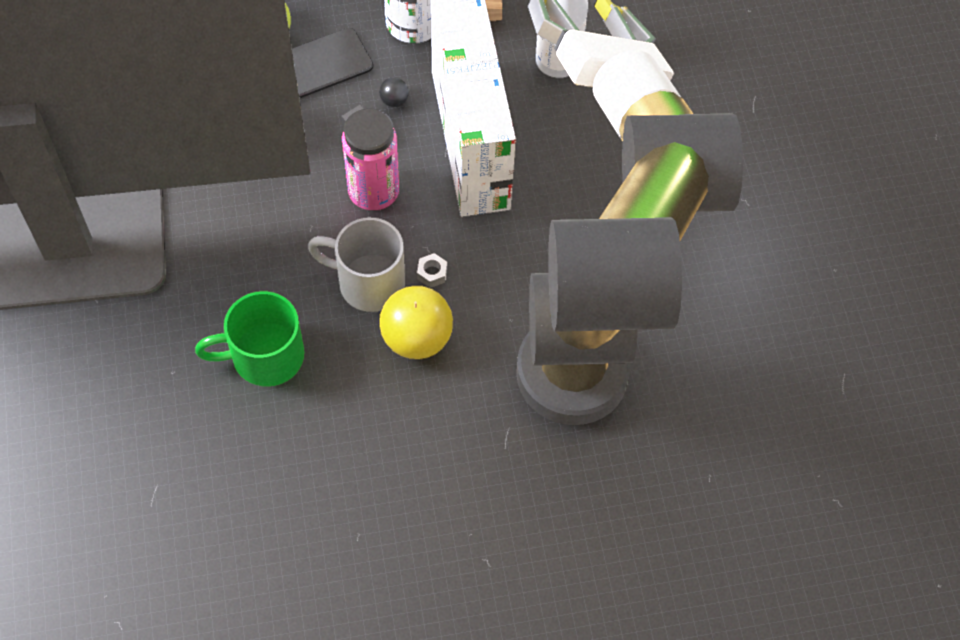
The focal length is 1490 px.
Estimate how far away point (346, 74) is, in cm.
186.7
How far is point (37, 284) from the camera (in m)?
1.722
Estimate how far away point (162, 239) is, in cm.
175.3
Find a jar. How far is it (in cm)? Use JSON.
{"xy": [371, 159], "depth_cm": 168.5}
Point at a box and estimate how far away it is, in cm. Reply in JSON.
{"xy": [472, 106], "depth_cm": 167.5}
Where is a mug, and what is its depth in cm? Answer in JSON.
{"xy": [259, 339], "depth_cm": 170.2}
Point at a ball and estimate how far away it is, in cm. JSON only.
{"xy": [393, 92], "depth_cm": 182.6}
